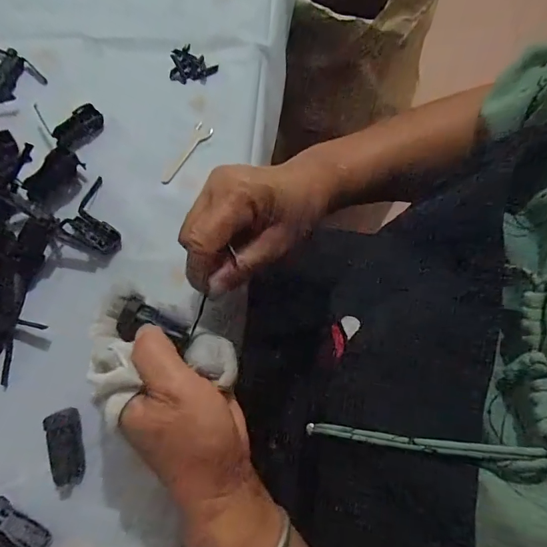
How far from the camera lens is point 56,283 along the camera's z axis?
344 mm

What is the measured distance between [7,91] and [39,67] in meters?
0.042

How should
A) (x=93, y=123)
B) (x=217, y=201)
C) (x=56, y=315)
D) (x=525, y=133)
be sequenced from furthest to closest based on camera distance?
(x=93, y=123) → (x=56, y=315) → (x=525, y=133) → (x=217, y=201)

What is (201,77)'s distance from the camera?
15.67 inches

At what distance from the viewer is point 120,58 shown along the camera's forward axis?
407mm

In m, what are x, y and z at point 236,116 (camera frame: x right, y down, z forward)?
(-0.035, -0.150, 0.395)

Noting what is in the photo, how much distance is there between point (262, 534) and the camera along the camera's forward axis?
22.5cm

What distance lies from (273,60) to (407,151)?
0.647 feet

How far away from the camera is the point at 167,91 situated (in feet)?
1.315

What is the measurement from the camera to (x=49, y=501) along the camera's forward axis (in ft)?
0.933

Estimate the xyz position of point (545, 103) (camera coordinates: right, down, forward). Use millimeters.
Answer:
(168, -105, 255)

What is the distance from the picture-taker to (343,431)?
21.5 centimetres

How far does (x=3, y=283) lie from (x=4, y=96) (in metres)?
0.191

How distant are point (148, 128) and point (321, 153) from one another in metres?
0.187

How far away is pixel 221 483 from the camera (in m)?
0.217

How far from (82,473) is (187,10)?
44.2 cm

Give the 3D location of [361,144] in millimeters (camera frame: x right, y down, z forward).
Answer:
(64, -94, 303)

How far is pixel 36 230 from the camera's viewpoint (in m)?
0.355

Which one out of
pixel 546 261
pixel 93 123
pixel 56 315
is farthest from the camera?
pixel 93 123

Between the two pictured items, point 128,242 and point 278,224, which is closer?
point 278,224

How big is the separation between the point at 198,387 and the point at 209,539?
76 millimetres

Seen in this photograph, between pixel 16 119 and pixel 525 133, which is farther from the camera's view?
pixel 16 119

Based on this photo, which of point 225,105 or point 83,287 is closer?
point 83,287
